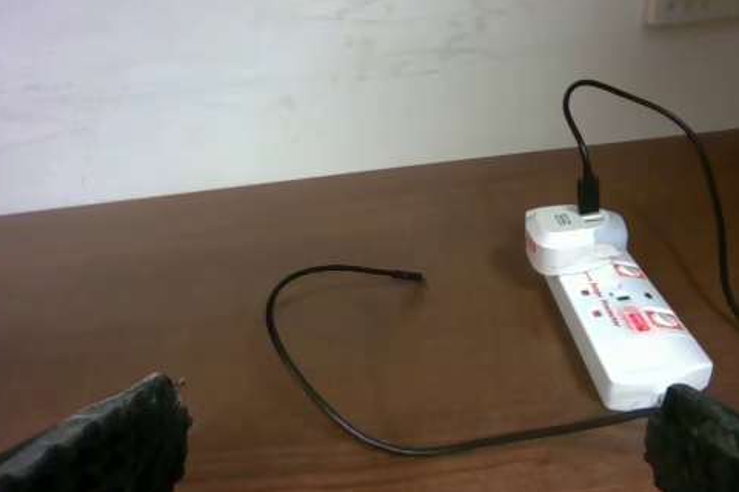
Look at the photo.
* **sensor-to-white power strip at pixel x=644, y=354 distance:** 0.291 m.
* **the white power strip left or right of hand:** Right.
